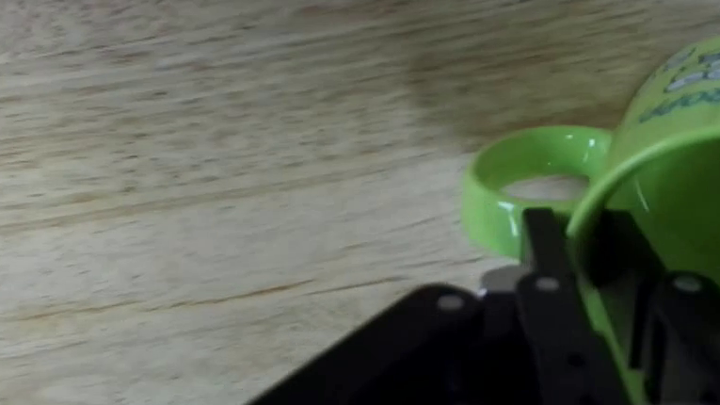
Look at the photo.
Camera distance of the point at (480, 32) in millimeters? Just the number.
221
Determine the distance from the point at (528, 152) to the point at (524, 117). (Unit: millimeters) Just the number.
15
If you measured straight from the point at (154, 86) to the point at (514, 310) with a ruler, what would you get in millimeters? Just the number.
160
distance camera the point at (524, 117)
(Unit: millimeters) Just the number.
230
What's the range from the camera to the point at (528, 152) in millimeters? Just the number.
222
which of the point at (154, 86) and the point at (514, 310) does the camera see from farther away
point at (154, 86)
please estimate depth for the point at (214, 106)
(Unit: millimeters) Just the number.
240
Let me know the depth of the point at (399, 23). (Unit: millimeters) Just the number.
223
